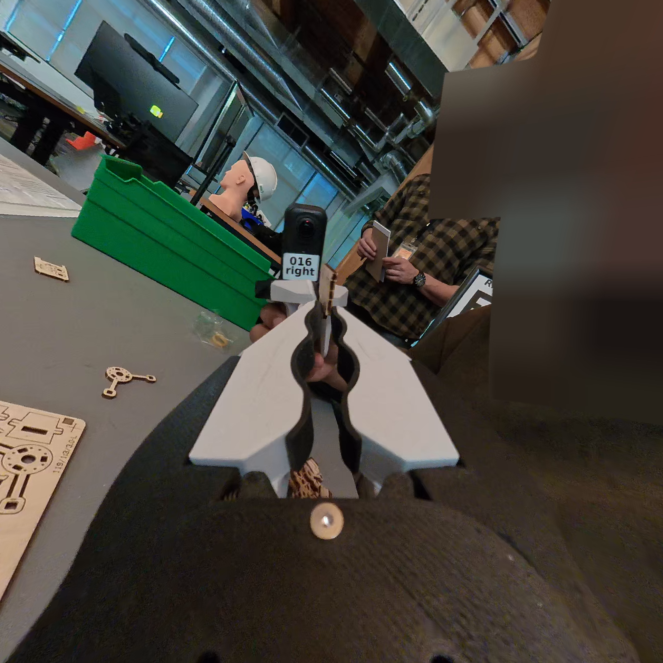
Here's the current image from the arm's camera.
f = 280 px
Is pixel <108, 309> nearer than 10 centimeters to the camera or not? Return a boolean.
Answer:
false
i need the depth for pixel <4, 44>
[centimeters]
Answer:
262.8
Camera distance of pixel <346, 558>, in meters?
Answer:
0.046
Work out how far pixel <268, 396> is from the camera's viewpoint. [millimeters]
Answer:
80
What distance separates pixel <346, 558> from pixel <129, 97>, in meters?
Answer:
6.555
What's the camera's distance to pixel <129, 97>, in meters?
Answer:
4.389
